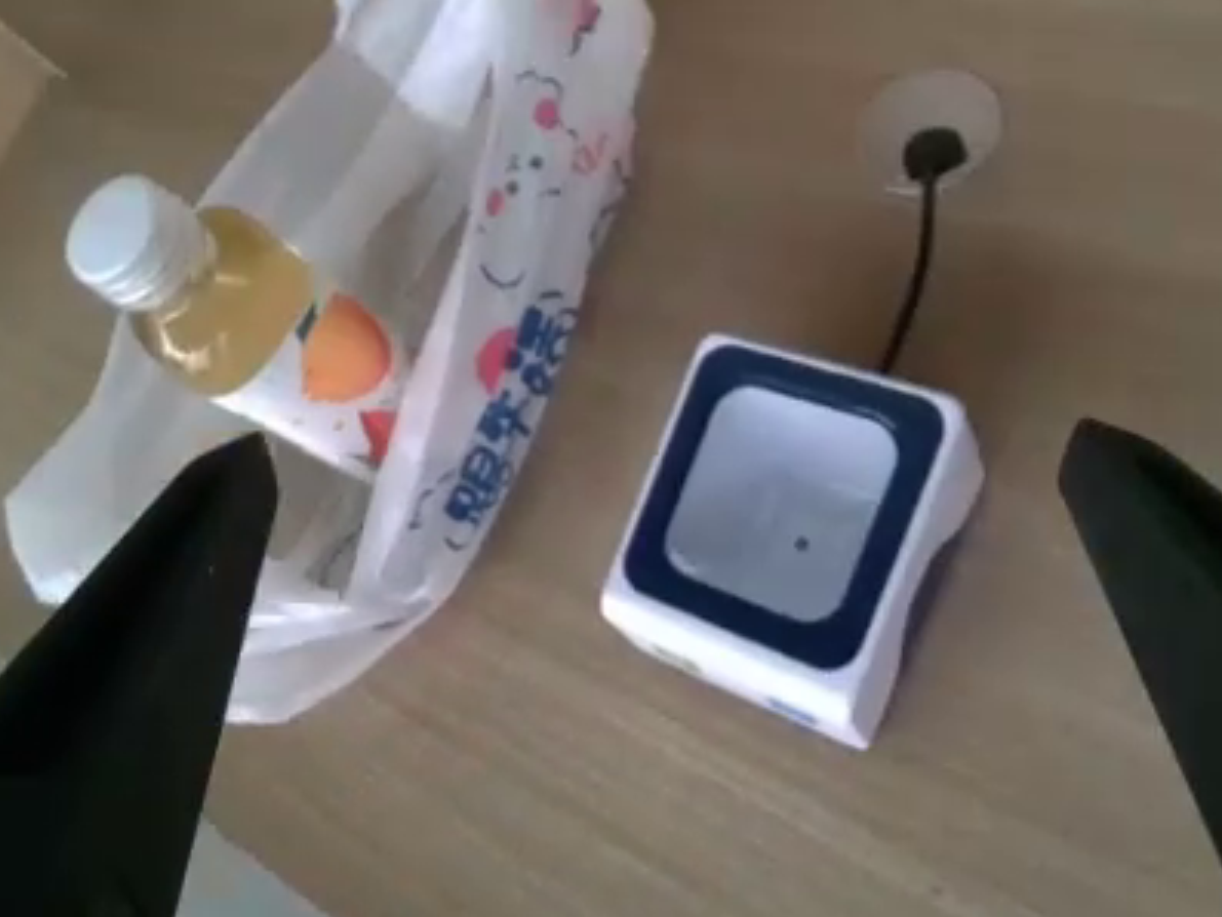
> To push the bottle seen at 272,349 off the nearer of the photo's left and right edges, which side of it do I poke, right or left?
Right
> If only the right half of the picture were blacked out, would the bottle seen at 272,349 be mostly blacked out too?
No
